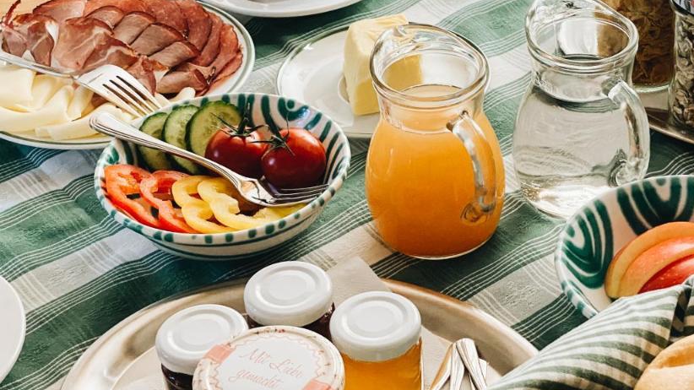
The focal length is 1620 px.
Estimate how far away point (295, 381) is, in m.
0.81
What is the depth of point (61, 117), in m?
1.06
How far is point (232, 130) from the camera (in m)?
1.02
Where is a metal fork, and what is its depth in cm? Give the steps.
Position in the image: (236, 180)
Endpoints: (90, 119), (305, 202)
Size in the image = sqrt((305 - 90)**2 + (202 - 119)**2) = 230 px
Actual size ~ 14.1 cm
Distance = focal length * actual size / size in the image = 1620 * 14.1 / 230 = 99.3 cm
